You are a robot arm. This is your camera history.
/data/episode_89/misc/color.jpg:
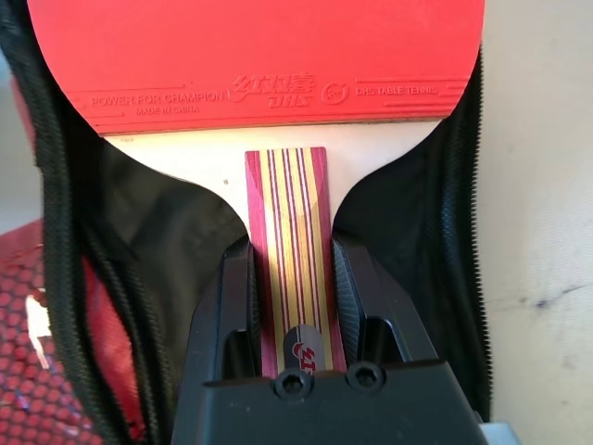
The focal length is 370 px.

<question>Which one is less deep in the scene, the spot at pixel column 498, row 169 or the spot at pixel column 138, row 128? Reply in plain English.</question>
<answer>The spot at pixel column 138, row 128, by the look of it.</answer>
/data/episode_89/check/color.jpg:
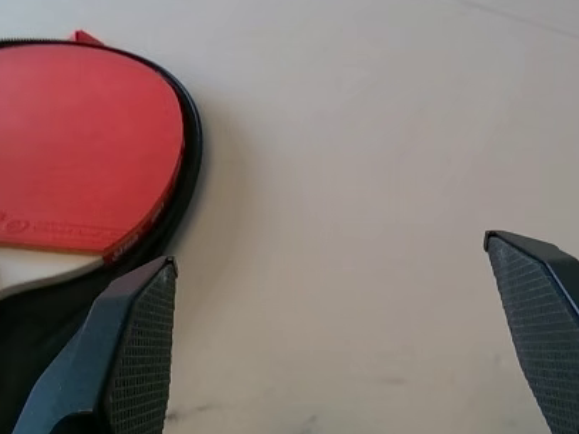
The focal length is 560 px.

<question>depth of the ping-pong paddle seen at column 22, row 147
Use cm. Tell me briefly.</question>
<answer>Maybe 26.4 cm.</answer>
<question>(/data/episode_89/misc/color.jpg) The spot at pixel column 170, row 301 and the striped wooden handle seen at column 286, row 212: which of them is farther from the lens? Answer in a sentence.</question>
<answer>I'd go with the spot at pixel column 170, row 301.</answer>
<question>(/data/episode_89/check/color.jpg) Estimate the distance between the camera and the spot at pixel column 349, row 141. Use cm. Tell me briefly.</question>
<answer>Looks like 29.9 cm.</answer>
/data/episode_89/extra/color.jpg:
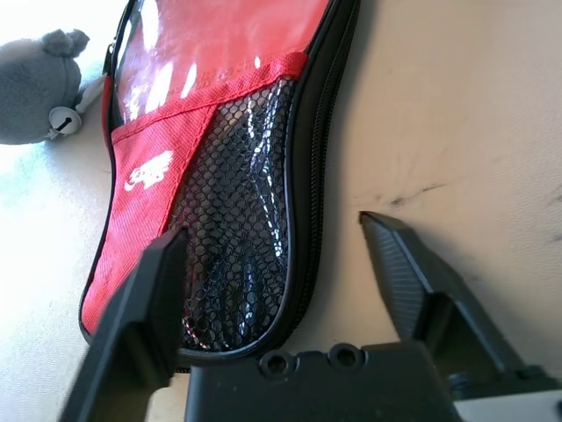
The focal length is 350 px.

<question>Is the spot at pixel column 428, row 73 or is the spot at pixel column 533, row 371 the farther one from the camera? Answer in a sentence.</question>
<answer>The spot at pixel column 428, row 73 sits farther back.</answer>
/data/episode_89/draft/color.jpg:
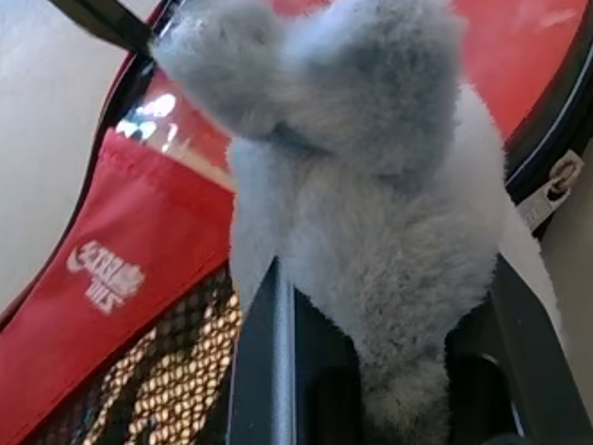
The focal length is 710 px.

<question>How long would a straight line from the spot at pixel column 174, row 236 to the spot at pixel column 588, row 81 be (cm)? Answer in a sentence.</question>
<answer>That's roughly 14.1 cm.</answer>
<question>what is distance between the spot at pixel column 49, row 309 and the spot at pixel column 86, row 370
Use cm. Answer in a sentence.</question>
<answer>My estimate is 3.2 cm.</answer>
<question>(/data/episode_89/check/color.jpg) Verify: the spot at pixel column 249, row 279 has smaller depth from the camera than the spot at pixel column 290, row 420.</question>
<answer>No.</answer>
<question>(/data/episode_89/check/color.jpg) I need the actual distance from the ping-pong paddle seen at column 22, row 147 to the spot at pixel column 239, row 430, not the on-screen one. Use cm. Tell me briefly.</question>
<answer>Around 16.0 cm, point to point.</answer>
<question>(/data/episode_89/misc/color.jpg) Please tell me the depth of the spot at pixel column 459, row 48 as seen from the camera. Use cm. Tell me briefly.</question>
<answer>Approximately 11.5 cm.</answer>
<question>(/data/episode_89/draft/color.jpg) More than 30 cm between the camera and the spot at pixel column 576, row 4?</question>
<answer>No.</answer>
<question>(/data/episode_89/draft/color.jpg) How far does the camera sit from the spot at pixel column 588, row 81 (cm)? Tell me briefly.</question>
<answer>Roughly 19.7 cm.</answer>
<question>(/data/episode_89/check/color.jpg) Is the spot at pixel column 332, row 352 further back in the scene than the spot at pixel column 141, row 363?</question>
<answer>Yes.</answer>
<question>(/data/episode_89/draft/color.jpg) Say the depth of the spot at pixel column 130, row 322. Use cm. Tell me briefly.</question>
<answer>Somewhere near 23.6 cm.</answer>
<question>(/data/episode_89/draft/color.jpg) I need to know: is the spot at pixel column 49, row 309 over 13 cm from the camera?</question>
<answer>Yes.</answer>
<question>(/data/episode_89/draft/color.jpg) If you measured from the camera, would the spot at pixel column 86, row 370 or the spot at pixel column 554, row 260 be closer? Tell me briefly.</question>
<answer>the spot at pixel column 554, row 260</answer>
